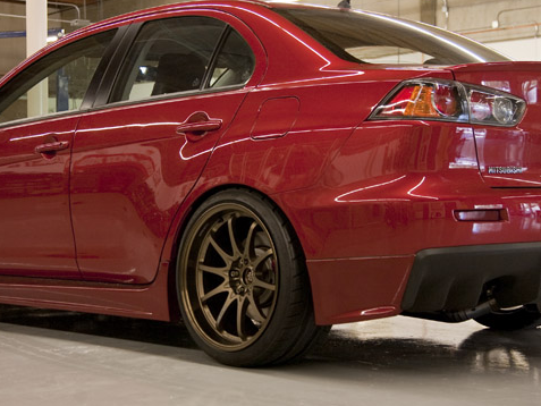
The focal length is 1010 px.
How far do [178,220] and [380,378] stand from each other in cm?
86

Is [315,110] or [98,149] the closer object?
[315,110]

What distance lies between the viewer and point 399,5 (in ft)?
67.3

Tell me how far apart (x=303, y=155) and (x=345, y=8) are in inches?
39.0

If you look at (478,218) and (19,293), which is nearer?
(478,218)

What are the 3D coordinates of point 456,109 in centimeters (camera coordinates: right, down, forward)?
(55, -28, 298)

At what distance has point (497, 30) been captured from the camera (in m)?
18.2

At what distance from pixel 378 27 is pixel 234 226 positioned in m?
0.98

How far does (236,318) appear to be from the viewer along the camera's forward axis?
336 cm

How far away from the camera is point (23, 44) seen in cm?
2773

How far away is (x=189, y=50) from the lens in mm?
3738

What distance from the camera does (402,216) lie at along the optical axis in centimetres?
292

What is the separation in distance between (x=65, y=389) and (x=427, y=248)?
116cm

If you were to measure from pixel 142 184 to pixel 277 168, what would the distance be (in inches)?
25.0

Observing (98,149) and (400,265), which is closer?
(400,265)

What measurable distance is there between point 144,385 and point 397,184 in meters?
0.99

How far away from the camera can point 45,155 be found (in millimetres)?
3980

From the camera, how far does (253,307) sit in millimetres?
3282

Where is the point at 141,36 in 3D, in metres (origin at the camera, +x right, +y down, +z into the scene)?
(-0.51, -0.66, 3.95)

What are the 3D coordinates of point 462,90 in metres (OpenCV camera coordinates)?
(0.57, -0.34, 3.00)

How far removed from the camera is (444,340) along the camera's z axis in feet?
13.2
